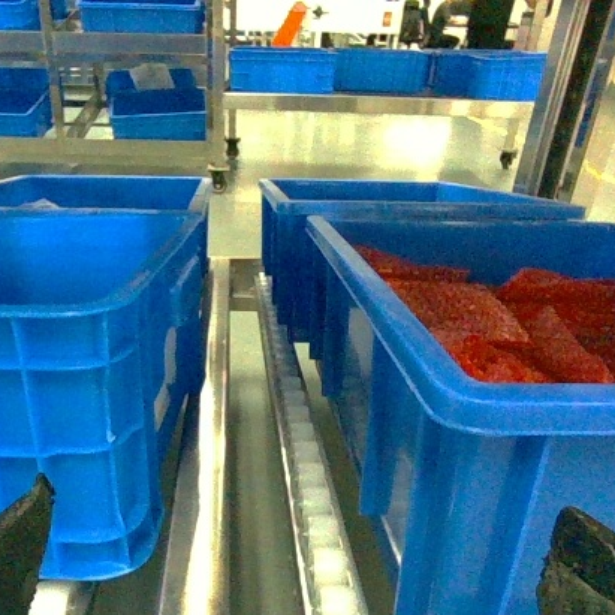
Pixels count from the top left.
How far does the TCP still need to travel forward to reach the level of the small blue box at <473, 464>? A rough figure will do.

0.12 meters.

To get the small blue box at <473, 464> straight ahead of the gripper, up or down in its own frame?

It's down in the gripper's frame.

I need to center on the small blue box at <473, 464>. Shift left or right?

Pretty sure it's right.

